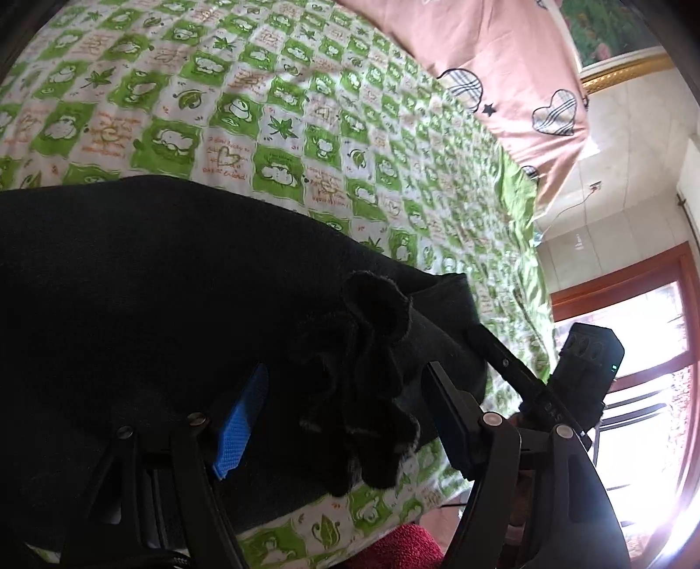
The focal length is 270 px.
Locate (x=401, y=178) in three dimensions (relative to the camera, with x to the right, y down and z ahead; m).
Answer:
(0.064, -0.129, 0.277)

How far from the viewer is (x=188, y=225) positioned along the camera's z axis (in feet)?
0.351

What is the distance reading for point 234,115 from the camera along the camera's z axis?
0.154 metres

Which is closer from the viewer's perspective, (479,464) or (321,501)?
(479,464)

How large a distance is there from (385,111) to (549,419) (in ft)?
1.279

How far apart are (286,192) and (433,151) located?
32.7 centimetres

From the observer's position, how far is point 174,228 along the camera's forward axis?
10.3 cm

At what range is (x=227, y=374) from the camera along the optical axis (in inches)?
4.26

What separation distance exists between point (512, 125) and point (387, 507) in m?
0.863

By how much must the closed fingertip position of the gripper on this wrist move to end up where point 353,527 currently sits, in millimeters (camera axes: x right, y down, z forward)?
(7, 125, 4)

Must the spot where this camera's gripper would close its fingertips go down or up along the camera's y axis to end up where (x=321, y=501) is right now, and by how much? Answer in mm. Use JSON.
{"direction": "down", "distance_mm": 92}

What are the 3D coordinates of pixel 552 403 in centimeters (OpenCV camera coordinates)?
(14.8, 7.7, 13.8)

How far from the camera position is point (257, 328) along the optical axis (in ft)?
0.396

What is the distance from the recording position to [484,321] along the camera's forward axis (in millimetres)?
315

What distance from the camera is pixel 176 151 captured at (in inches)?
4.81

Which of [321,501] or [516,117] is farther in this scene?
[516,117]

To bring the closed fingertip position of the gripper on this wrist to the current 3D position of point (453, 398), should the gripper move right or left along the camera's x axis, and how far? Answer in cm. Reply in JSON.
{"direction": "right", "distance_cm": 3.9}

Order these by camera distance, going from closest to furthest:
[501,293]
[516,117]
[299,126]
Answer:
1. [299,126]
2. [501,293]
3. [516,117]

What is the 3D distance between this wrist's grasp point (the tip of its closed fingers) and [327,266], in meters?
0.055

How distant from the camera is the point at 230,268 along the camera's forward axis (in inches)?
4.63

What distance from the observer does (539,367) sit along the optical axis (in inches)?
17.58

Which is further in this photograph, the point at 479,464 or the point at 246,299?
the point at 246,299

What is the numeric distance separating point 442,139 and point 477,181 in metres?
0.118

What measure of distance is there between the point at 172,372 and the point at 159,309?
0.027 meters

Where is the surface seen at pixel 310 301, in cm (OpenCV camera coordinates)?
(-1.7, 0.4, 14.0)

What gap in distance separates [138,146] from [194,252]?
84 mm

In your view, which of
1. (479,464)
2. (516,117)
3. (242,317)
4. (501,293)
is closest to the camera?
(479,464)
